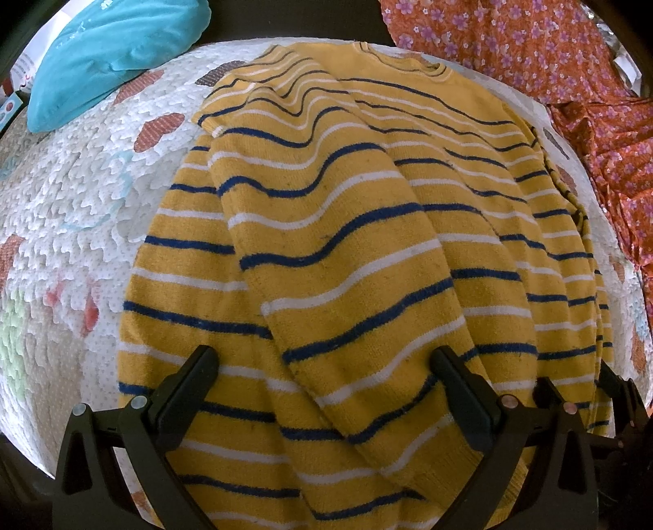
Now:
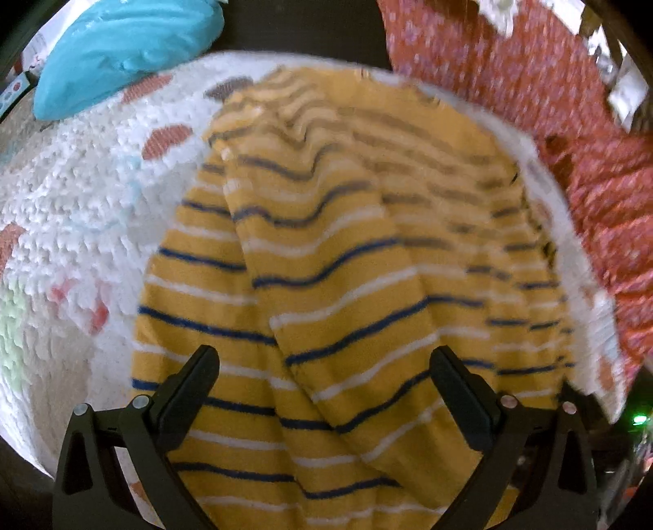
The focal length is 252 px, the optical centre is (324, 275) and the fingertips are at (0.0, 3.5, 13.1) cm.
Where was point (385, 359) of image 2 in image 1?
[404, 351]
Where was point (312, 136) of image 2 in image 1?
[309, 103]
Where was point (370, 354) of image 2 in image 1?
[385, 346]
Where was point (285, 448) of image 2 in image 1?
[287, 462]
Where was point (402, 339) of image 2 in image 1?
[423, 326]
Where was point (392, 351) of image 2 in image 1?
[411, 341]
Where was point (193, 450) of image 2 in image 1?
[190, 462]
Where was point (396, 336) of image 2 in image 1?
[415, 323]
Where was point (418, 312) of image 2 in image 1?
[442, 292]
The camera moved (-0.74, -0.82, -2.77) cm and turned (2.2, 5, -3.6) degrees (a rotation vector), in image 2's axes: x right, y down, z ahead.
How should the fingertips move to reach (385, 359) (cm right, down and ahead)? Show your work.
Same point in image 1: (404, 351)
Lens distortion: small
Corrected for the turn = (404, 351) rotated by (-2.2, -5, 3.6) degrees = (376, 364)
Shift in x = 376 - 385 = -9 px, too small to triangulate
Depth by eye: about 12.3 cm
Right of the camera: about 3.2 cm
Down from the camera: about 4.4 cm
Offset = (right, down, depth) - fingertips = (3.2, 4.4, 12.3) - (0.0, 3.5, 13.1) = (3.2, 0.9, -0.8) cm
Would the fingertips close on that exact spot? maybe
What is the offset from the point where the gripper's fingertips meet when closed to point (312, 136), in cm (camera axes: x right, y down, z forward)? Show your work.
Same point in image 1: (309, 103)
Lens distortion: too large to triangulate
Depth by eye: about 19.4 cm
Right of the camera: about -1.0 cm
Down from the camera: about -12.0 cm
Offset = (right, down, depth) - fingertips = (-1.0, -12.0, 19.4) - (0.0, 3.5, 13.1) = (-1.0, -15.5, 6.3) cm
Would the fingertips close on that exact spot? no
